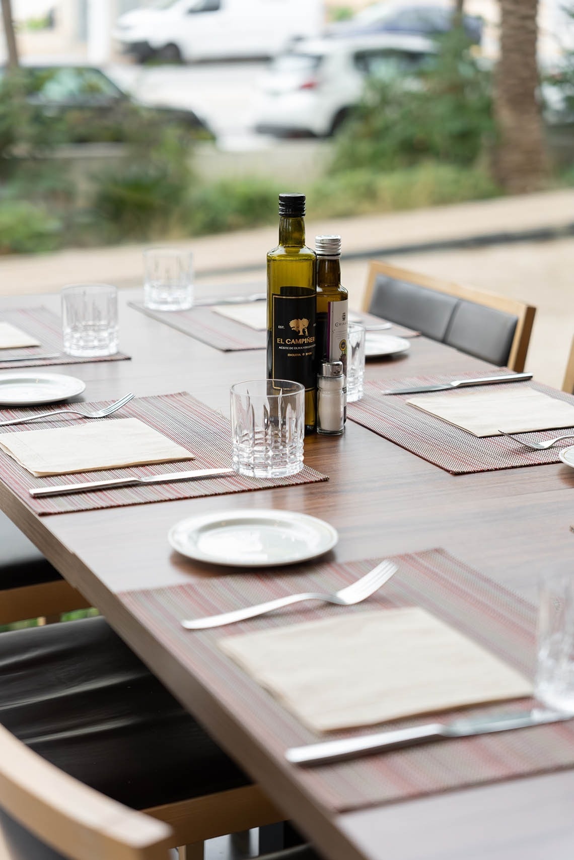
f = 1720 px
Estimate the actual length of the stainless steel fork at (281,602). A rough figure will do. 0.2 m
Whats the length of the stainless steel knife at (130,482)
A rough figure will do. 0.2 m
Before I go further, how long is the dark green olive oil bottle at (293,305)? A rough figure will do. 0.3 m
